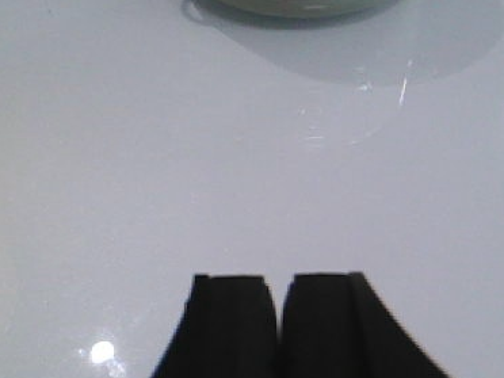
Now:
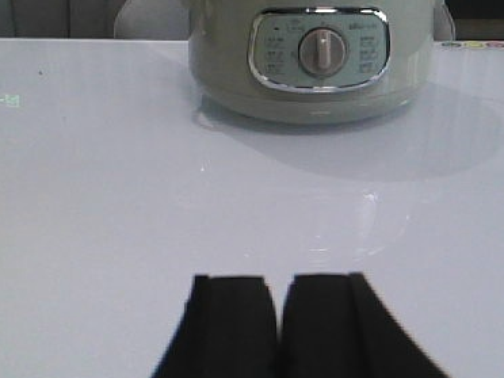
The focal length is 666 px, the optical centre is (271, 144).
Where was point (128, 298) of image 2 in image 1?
[132, 227]
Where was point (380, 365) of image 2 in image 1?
on the gripper
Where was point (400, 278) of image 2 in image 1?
[390, 199]
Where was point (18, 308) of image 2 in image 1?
[29, 240]
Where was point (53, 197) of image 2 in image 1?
[49, 110]
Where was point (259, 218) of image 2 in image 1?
[254, 133]
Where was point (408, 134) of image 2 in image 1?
[404, 25]
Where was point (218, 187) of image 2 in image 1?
[213, 96]
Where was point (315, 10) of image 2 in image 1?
out of view
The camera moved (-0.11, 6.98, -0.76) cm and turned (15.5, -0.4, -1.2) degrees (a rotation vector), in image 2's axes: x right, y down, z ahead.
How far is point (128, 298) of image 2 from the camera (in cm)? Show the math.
Match in image 1: (132, 227)
Lens distortion: small
Corrected for the turn = (132, 227) rotated by (-15.5, 0.4, 1.2) degrees = (123, 418)
Shift in y = 418 - 298 = 120 px
Pixels from centre = 418 - 144 = 274 px
Depth = (focal length * move down - pixels from centre * move ahead) / shift = (666 * 6.98 - 274 * (-0.76)) / 120 = (4648.68 - (-208.24)) / 120 = 4856.92 / 120 = 40.5 cm
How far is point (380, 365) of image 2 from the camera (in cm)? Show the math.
Match in image 1: it moves with the camera, so can't triangulate
Depth by eye ≈ 9.1 cm
